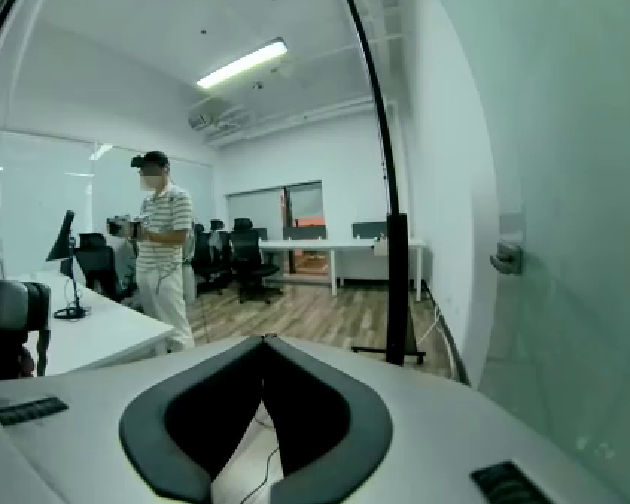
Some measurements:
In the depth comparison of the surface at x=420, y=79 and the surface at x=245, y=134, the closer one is the surface at x=420, y=79.
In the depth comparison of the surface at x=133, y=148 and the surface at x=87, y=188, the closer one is the surface at x=87, y=188.
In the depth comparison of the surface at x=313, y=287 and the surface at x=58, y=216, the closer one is the surface at x=58, y=216.
